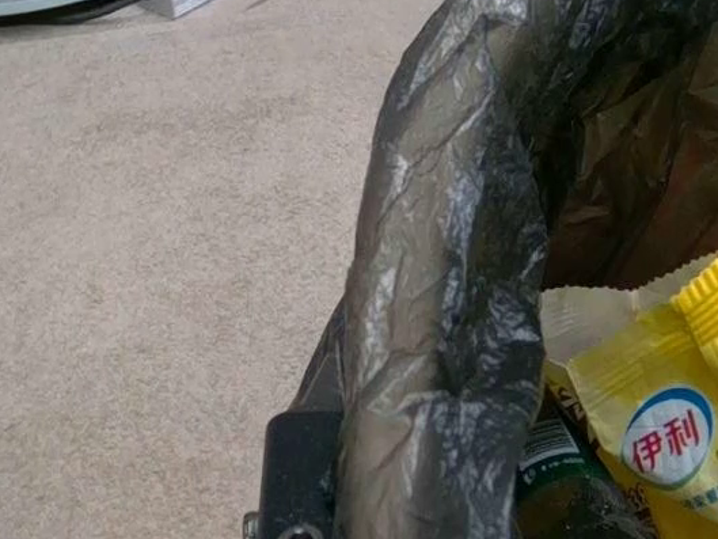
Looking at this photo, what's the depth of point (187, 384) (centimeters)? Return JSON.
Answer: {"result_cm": 59.1}
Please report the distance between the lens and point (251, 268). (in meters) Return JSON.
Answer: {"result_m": 0.699}
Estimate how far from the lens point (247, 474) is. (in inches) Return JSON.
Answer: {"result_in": 20.8}
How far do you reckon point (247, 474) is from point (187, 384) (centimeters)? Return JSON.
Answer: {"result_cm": 10.1}
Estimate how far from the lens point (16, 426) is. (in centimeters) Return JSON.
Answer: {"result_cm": 56.0}
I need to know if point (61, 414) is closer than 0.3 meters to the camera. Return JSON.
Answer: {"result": false}
